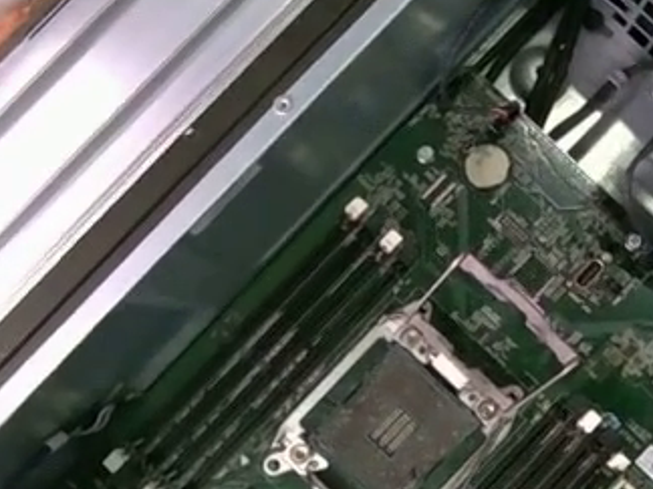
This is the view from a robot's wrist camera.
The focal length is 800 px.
Compute the depth of the spot at pixel <343, 141> in camera coordinates. Give it in m. Answer: Somewhere near 0.309 m.
Report the depth value at the spot at pixel <127, 15>. Give it in m. Answer: Roughly 0.407 m.
Please tell me the depth of the spot at pixel <474, 119> as seen from the camera. Give it in m. Answer: I'd say 0.361 m.
What is the depth value of the spot at pixel <109, 395> (m)? Answer: Close to 0.352 m.
does the spot at pixel <164, 371> sit further than 0.71 m away from the lens Answer: Nope
How far away from the viewer does the spot at pixel <170, 419> sit (m)? Answer: The spot at pixel <170, 419> sits about 0.359 m away.
Please determine how far apart the spot at pixel <164, 371> and the spot at pixel <170, 419> are. Give it in m. Answer: Best guess: 0.021 m.
